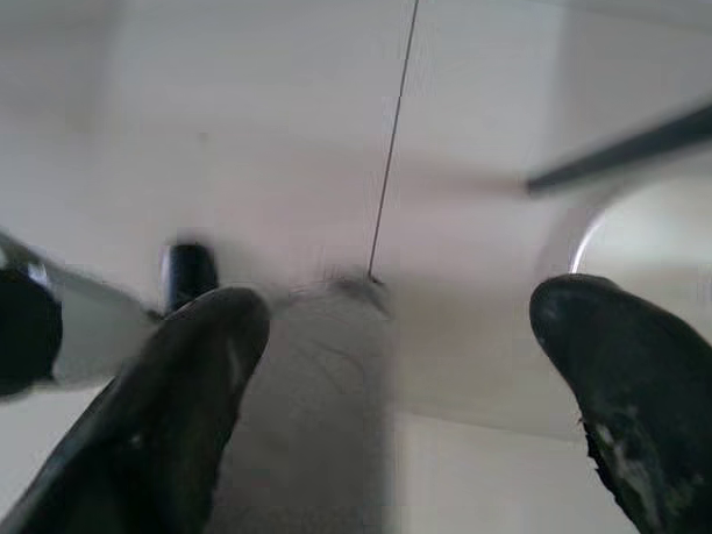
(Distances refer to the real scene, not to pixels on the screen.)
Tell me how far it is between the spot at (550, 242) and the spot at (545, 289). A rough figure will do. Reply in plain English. Roughly 0.56 m.
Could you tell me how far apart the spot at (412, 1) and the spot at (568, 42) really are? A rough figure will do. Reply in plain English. roughly 0.22 m
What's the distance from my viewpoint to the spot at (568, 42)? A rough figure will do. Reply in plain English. Around 0.62 m.
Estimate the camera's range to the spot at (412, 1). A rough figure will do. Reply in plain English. Around 0.62 m.
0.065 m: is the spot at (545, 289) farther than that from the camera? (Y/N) Y
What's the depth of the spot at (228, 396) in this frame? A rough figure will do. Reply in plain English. Somewhere near 0.08 m.
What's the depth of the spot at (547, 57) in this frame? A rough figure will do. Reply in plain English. 0.62 m or so.
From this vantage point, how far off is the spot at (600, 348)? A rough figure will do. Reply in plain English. Depth: 0.08 m.
